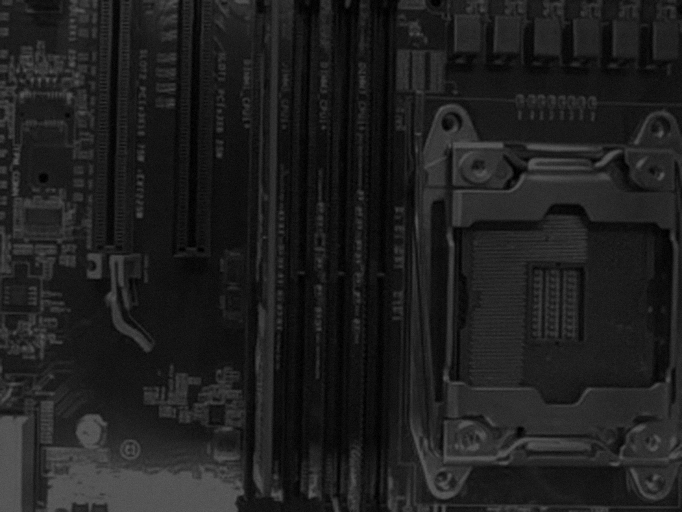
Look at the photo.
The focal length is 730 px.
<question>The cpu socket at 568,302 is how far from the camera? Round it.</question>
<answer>Approximately 20 centimetres.</answer>
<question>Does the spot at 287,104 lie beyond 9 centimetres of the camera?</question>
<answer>Yes.</answer>
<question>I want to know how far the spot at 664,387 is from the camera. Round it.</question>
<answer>Approximately 20 centimetres.</answer>
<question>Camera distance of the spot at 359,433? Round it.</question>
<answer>Approximately 19 centimetres.</answer>
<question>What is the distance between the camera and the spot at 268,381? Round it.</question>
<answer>Approximately 19 centimetres.</answer>
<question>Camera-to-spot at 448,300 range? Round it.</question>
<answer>Approximately 19 centimetres.</answer>
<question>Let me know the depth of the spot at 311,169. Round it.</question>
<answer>Approximately 19 centimetres.</answer>
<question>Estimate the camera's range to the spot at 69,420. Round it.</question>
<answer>Approximately 18 centimetres.</answer>
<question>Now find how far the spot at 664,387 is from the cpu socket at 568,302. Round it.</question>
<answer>Approximately 3 centimetres.</answer>
